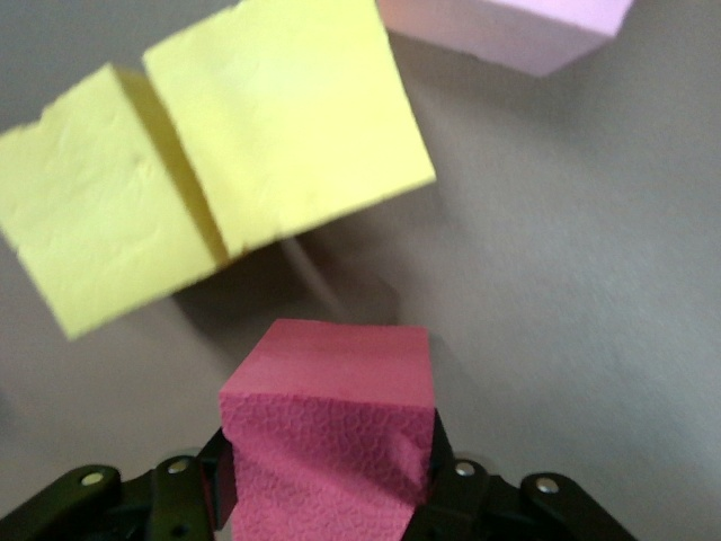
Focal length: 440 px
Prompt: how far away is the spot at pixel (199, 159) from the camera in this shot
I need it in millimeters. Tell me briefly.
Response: 121mm, roughly.

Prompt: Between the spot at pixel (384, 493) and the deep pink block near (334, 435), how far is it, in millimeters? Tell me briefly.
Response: Best guess: 22mm.

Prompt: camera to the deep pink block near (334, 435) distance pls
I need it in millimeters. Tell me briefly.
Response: I'd say 119mm.

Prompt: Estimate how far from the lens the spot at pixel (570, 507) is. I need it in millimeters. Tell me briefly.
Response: That's 97mm.

